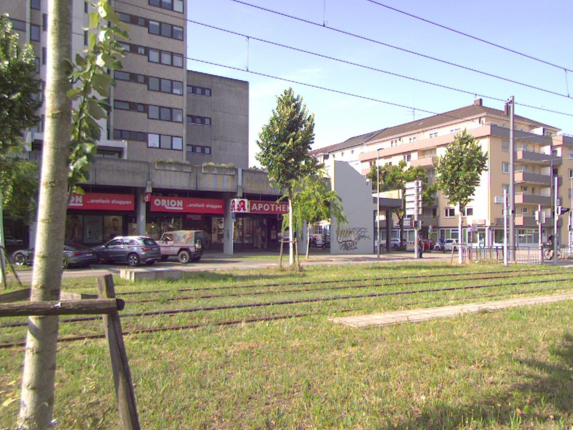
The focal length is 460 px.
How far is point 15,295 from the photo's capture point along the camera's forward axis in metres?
9.91

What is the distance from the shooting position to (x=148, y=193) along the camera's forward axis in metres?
34.2

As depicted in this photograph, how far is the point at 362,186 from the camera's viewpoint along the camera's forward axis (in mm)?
44132

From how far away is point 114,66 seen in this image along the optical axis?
96.4 inches

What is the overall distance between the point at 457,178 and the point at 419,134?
162ft

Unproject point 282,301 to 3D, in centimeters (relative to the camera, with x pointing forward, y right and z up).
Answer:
(916, -9, -166)

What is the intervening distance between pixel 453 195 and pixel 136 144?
32249 mm

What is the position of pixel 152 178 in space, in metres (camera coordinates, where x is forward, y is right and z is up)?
(33.00, -9.61, 2.51)

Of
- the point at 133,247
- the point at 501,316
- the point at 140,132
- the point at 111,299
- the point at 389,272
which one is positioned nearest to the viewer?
the point at 501,316

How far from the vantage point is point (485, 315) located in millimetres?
7666

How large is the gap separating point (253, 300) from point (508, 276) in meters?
9.74

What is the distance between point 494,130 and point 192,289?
191 ft

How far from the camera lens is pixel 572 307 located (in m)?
8.34

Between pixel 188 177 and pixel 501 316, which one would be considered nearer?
pixel 501 316

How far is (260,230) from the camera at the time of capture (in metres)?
46.4

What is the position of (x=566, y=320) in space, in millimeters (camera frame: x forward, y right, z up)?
(7242, 4352, -1581)

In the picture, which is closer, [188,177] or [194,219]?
[188,177]

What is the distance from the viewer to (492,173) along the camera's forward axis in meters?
60.2

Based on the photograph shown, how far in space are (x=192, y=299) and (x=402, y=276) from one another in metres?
7.77

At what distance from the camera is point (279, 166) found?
1749 cm

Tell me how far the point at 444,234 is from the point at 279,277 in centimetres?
4992

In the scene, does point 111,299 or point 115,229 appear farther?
point 115,229

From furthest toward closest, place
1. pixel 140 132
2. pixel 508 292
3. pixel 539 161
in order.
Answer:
pixel 539 161
pixel 140 132
pixel 508 292
